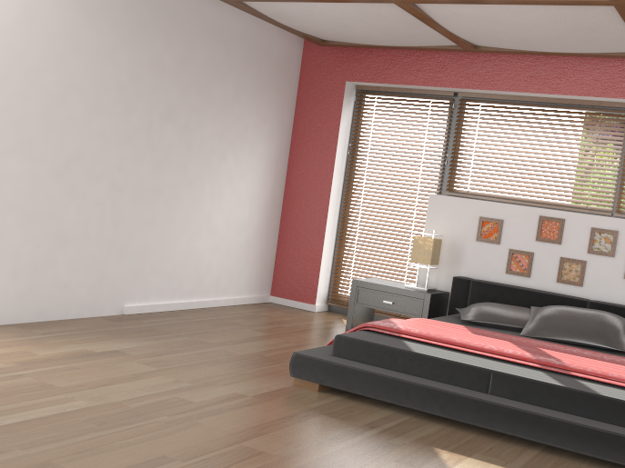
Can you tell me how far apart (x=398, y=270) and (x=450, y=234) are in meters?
0.73

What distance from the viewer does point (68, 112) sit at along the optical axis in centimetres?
531

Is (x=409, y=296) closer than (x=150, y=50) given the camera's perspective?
No

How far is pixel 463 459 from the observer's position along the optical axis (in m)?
3.51

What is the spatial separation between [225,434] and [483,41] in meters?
3.77

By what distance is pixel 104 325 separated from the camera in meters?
5.48

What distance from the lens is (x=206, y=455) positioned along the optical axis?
3.16 metres

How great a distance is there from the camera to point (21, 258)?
5.16 metres

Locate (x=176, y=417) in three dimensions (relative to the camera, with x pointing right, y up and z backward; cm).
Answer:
(-61, -82, -362)

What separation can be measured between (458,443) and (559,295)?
8.28 ft

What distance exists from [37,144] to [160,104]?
44.3 inches

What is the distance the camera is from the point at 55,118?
5234 millimetres

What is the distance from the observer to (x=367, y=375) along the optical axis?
4218 mm

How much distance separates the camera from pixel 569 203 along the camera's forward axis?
6.43m

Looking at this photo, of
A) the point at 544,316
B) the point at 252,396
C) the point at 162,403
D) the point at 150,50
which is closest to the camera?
the point at 162,403

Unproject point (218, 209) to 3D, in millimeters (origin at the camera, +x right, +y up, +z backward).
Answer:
(-775, 202, -6769)

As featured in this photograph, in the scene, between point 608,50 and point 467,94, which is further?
point 467,94

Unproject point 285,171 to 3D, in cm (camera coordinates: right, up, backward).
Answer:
(-25, 58, -753)

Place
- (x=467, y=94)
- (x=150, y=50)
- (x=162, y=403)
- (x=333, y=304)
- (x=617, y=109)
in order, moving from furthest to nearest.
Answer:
(x=333, y=304) > (x=467, y=94) > (x=617, y=109) > (x=150, y=50) > (x=162, y=403)

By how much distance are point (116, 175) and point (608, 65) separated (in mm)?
3740

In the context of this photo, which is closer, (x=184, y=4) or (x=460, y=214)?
(x=184, y=4)

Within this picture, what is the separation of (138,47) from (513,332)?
3.28 meters

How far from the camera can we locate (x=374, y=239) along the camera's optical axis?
7.26m
